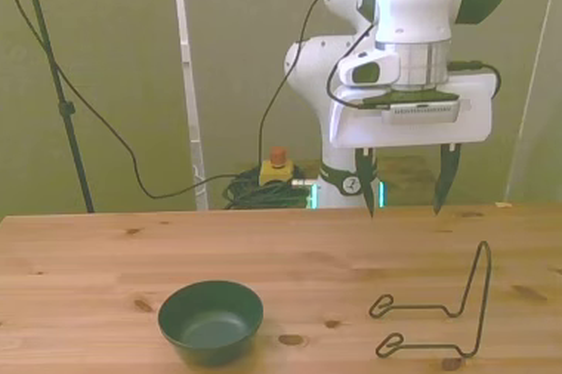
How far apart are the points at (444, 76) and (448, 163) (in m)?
0.115
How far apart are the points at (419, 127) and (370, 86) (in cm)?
8.4
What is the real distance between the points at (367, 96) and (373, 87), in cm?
1.3
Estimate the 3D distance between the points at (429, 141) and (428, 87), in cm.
6.7
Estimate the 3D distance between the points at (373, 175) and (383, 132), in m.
0.058
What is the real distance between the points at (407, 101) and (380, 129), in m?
0.044
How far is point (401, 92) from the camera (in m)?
0.677
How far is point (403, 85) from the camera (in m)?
0.659
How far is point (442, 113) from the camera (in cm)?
69.5
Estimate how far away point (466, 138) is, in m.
0.708
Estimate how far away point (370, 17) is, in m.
0.693
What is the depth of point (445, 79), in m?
0.668
